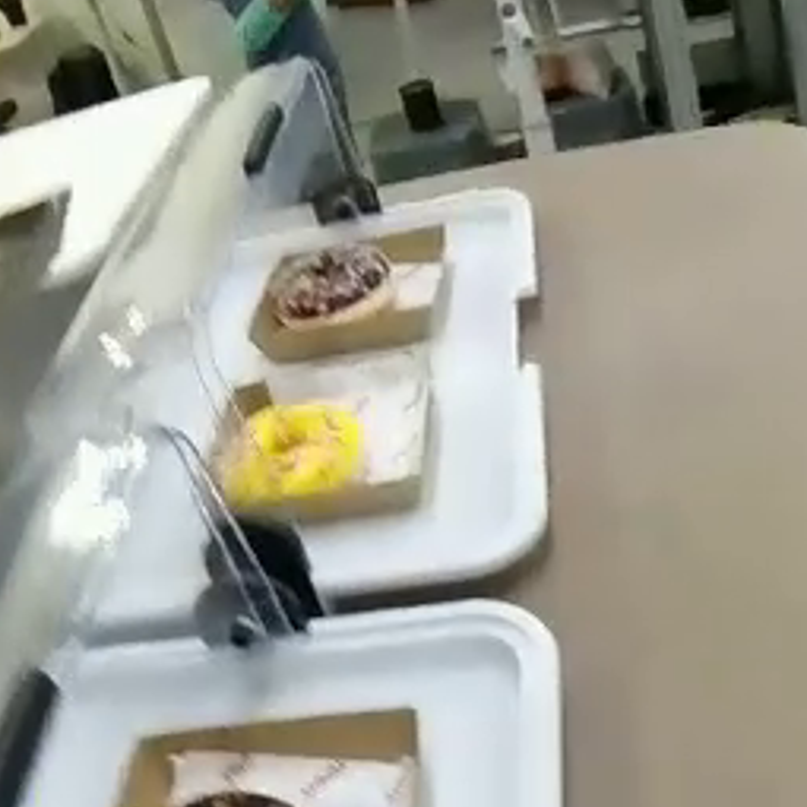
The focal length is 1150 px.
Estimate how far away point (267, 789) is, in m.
0.529
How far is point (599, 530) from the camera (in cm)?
62.7
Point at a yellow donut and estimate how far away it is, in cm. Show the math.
Location: (305, 450)
Opposite edges: (232, 459), (357, 444)
Size in the image = sqrt((357 - 232)^2 + (459 - 444)^2) = 126 px
Physical size: about 7.9 cm
Depth = focal length * physical size / size in the image = 1150 * 7.9 / 126 = 72.1 cm
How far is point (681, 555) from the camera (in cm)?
59.8
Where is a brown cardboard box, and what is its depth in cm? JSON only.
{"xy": [403, 324], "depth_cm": 80.4}
